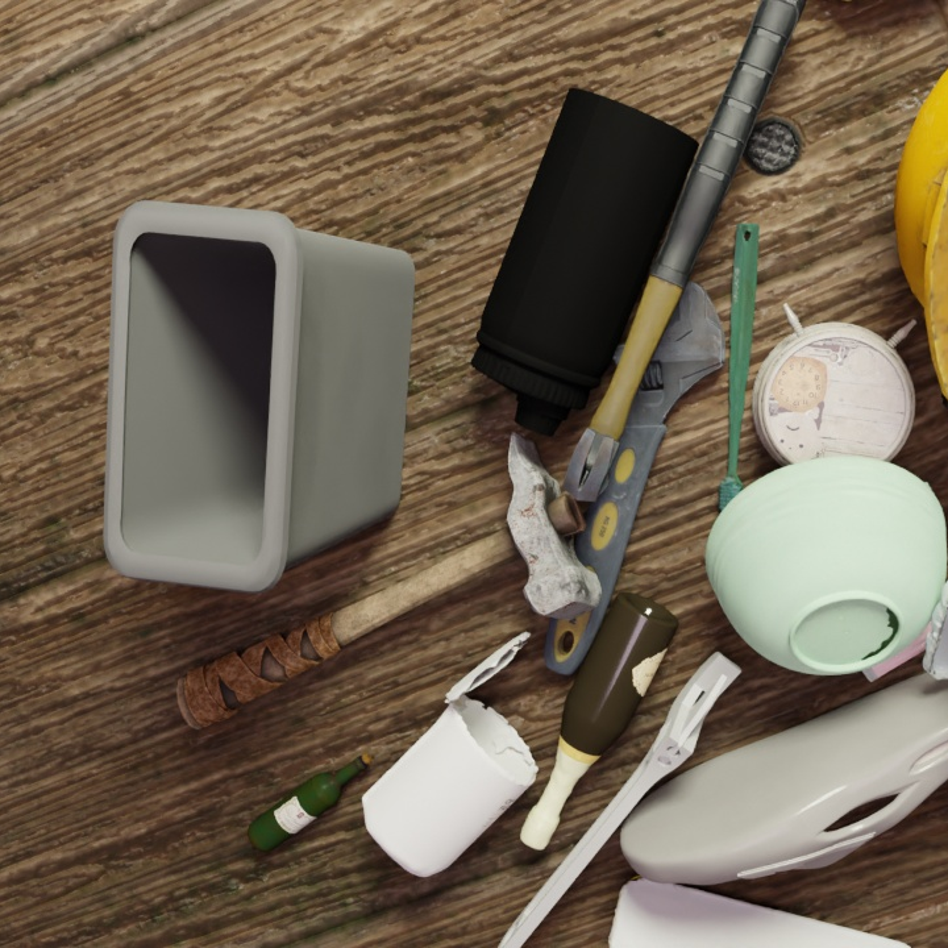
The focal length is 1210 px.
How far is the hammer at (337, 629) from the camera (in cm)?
80.6
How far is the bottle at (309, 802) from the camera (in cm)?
84.4
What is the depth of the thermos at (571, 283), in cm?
74.7
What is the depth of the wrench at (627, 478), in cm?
79.3
